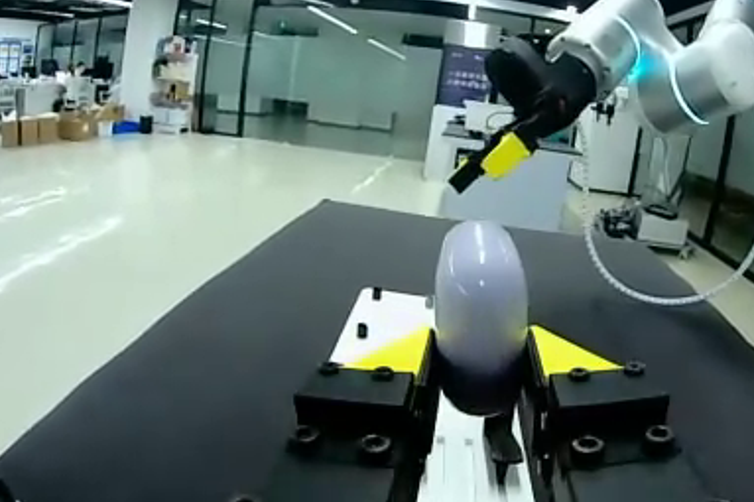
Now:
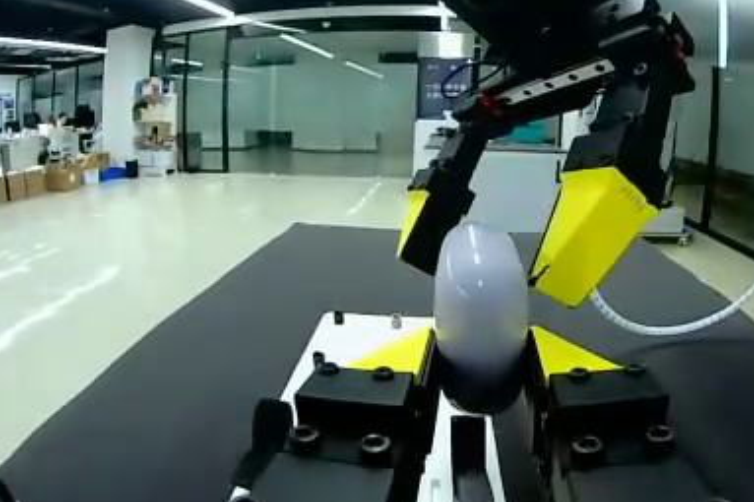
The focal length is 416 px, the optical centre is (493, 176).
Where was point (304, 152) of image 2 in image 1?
[318, 124]
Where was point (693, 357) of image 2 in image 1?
[690, 361]
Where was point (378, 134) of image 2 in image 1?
[394, 114]
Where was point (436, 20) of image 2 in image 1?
[464, 8]
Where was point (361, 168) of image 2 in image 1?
[373, 146]
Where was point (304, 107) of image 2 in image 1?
[323, 80]
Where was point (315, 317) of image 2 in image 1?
[354, 292]
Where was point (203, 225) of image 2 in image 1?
[214, 187]
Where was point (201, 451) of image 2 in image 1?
[254, 410]
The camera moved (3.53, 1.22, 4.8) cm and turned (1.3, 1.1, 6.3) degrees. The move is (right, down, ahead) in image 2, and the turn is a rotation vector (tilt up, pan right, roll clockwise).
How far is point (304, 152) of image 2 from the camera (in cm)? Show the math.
In image 1: (318, 124)
Lens distortion: too large to triangulate
Depth by eye ~ 482.6 cm
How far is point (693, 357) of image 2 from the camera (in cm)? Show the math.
In image 1: (690, 361)
Lens distortion: too large to triangulate
Depth by eye ~ 35.1 cm
